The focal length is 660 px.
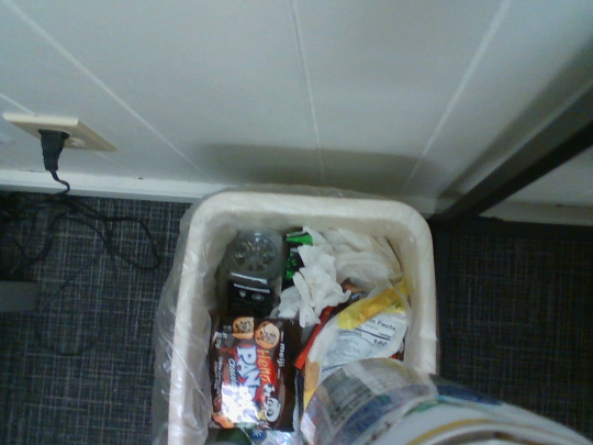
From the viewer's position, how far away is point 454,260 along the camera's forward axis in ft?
2.908

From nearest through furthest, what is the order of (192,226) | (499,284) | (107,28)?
1. (107,28)
2. (192,226)
3. (499,284)

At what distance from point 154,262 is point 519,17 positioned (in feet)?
2.109

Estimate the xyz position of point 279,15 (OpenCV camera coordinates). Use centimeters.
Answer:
(-1.0, -11.7, 37.9)

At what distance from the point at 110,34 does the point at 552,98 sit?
0.298 meters

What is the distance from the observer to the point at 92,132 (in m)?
0.633

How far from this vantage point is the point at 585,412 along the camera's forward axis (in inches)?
33.71

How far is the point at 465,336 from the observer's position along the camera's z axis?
0.875m

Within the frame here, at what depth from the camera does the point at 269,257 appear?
67.1cm

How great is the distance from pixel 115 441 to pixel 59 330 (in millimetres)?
165

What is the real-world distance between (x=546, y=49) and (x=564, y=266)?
546 millimetres

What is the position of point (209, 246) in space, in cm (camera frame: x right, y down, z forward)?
(-8.2, 2.3, 62.2)

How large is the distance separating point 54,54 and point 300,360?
1.142ft

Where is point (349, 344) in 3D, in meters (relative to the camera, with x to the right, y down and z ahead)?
(0.048, 0.110, 0.600)

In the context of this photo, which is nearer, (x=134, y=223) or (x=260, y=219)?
(x=260, y=219)

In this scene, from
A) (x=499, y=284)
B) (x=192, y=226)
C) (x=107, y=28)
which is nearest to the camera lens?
(x=107, y=28)

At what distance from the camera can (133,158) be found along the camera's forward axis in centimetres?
72.6

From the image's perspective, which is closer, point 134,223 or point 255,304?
point 255,304

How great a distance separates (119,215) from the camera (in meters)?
0.908

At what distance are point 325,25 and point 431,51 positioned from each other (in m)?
0.069

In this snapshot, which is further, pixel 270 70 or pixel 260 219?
pixel 260 219

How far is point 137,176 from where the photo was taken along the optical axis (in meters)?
0.818

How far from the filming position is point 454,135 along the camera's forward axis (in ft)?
1.835
